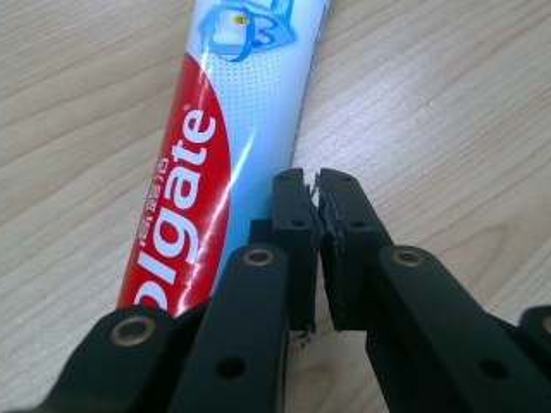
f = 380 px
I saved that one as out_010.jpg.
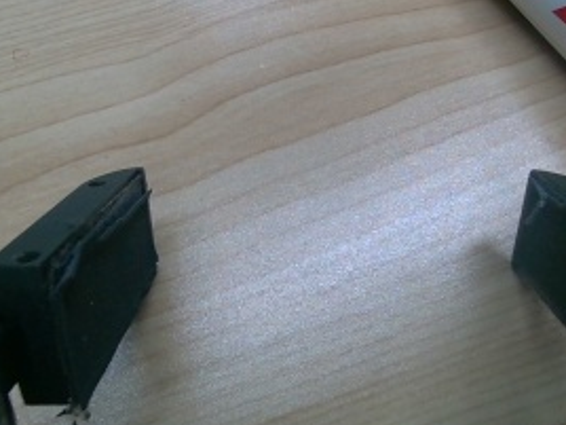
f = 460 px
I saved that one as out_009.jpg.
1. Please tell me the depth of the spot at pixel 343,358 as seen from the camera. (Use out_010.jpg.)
Roughly 11.8 cm from the viewpoint.
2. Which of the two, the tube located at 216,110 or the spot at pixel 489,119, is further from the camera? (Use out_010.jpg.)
The spot at pixel 489,119 is the more distant one.
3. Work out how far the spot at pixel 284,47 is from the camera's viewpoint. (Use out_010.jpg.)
12.1 cm.
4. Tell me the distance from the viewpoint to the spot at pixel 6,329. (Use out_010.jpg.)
Looks like 11.7 cm.
